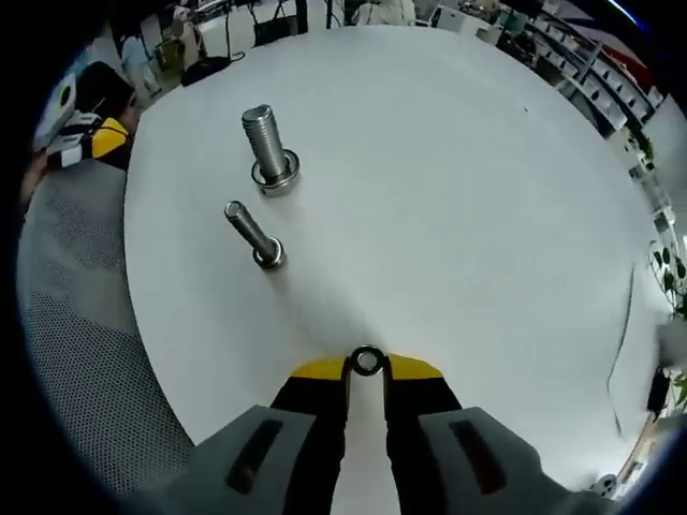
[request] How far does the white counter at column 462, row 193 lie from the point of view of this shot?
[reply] Approximately 17 cm
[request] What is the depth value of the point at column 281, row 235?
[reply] Approximately 15 cm
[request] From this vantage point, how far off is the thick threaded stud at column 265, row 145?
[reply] Approximately 12 cm
